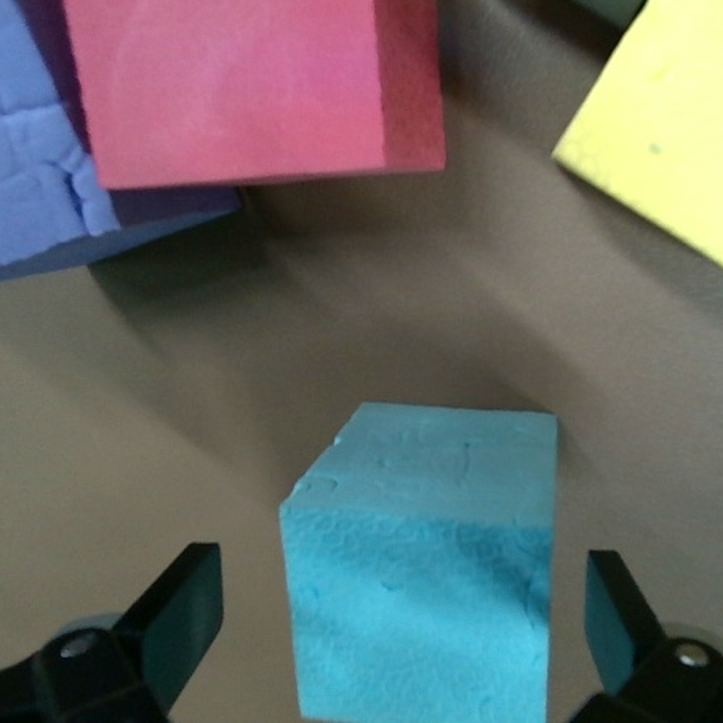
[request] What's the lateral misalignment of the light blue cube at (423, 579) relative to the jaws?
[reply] Right: 6 mm.
